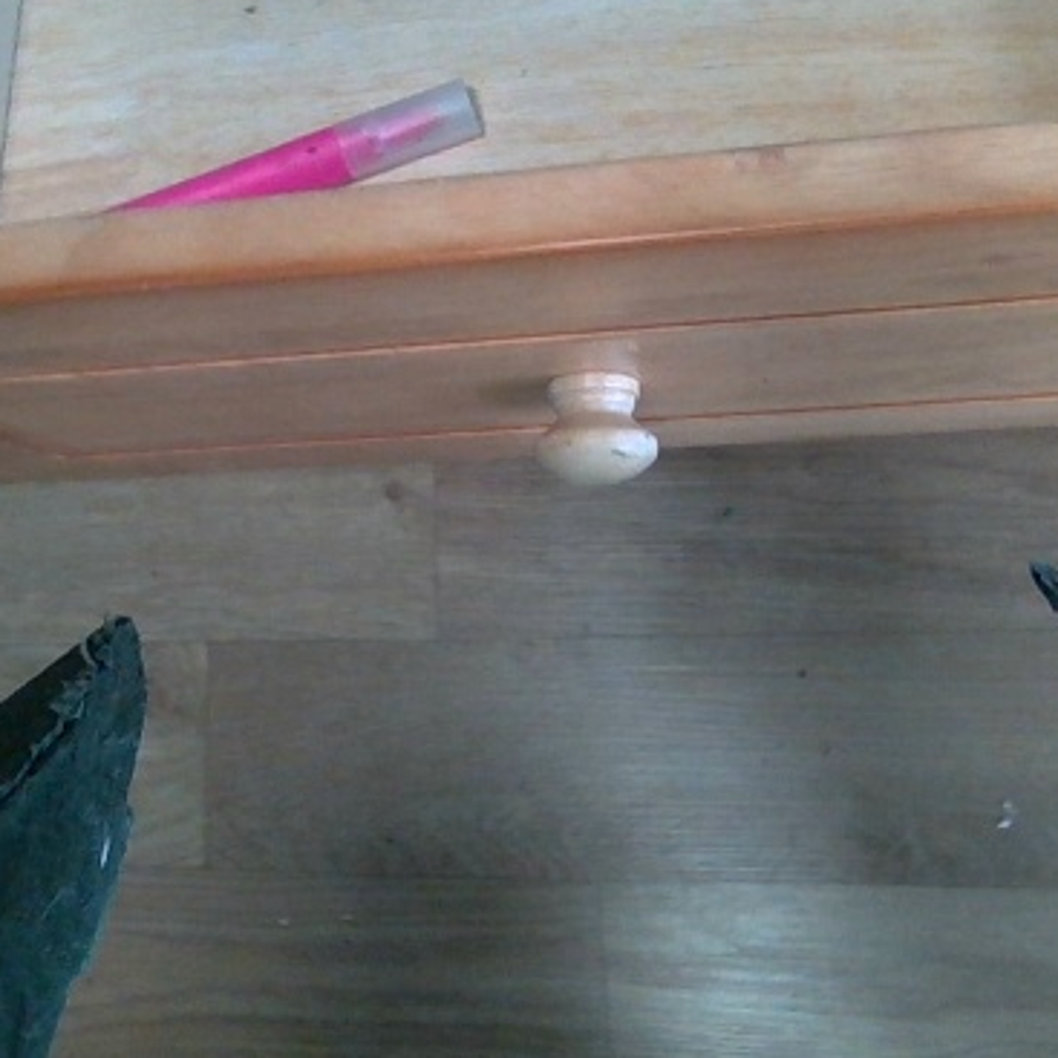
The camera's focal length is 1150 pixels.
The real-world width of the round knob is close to 2 cm.
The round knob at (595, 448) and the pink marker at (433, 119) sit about 11 cm from each other.
